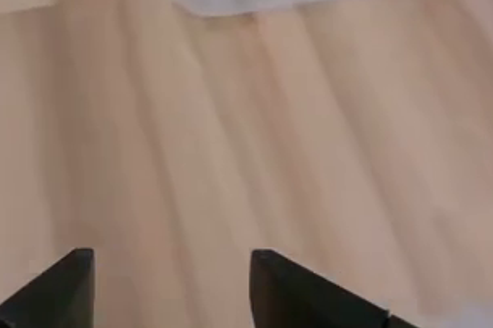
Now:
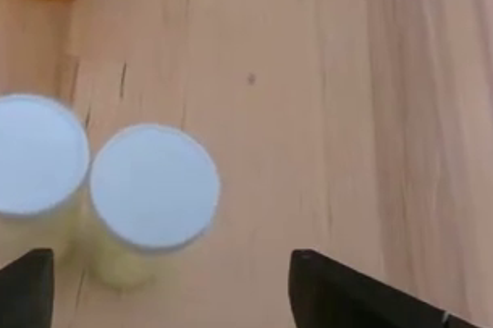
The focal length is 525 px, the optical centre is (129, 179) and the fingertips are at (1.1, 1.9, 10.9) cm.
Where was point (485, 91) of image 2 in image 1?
[149, 153]
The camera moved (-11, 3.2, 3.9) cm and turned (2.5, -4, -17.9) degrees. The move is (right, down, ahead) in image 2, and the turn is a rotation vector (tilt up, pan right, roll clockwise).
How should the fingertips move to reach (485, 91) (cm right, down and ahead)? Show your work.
Same point in image 1: (149, 153)
Lens distortion: small
With the camera's turn undone = (149, 153) rotated by (-2.5, 4, 17.9) degrees = (189, 189)
Disparity in x = 189 - 485 = -296 px
Pixels from centre = 189 - 129 = 60 px
Depth = (focal length * move right - pixels from centre * move ahead) / disparity = (525 * (-11) - 60 * 3.9) / (-296) = (-5775 - 234) / (-296) = -6009 / (-296) = 20.3 cm
Right of the camera = (x - centre x) * depth / focal length = (485 - 129) * 20.3 / 525 = 13.8 cm
Down from the camera = (y - centre y) * depth / focal length = (91 - 179) * 20.3 / 525 = -3.4 cm
From the fingertips = (right, down, depth) - fingertips = (13.8, -3.4, 20.3) - (1.1, 1.9, 10.9) = (12.7, -5.3, 9.4) cm
Is that point where the fingertips would close? no
